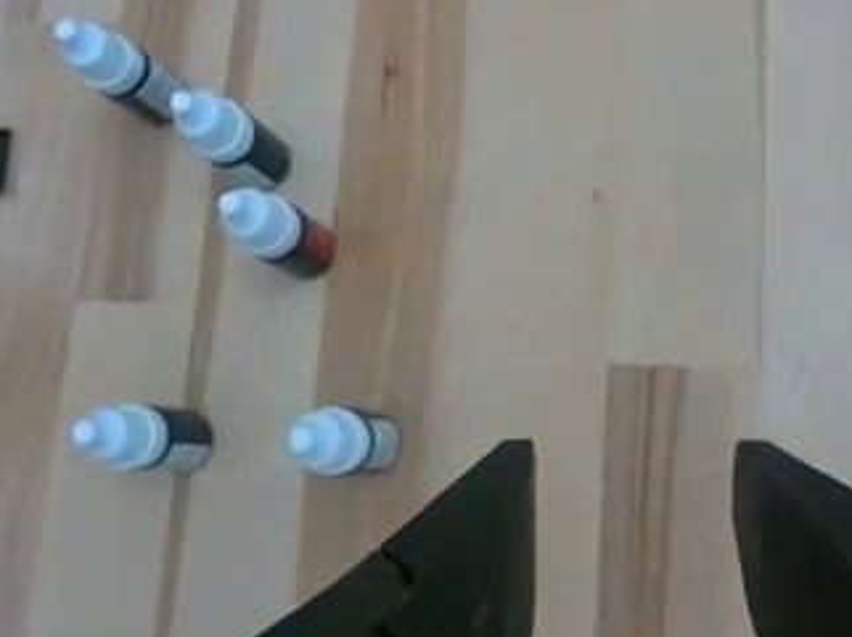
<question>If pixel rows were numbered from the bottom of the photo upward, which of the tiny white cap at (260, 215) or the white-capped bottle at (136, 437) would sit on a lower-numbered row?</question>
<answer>the white-capped bottle</answer>
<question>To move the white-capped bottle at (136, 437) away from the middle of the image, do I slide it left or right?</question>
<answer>left</answer>
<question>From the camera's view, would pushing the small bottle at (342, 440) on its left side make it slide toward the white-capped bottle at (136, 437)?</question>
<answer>no</answer>
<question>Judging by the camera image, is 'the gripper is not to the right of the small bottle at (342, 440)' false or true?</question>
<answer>false</answer>
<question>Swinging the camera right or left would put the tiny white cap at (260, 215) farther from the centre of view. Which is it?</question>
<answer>right</answer>
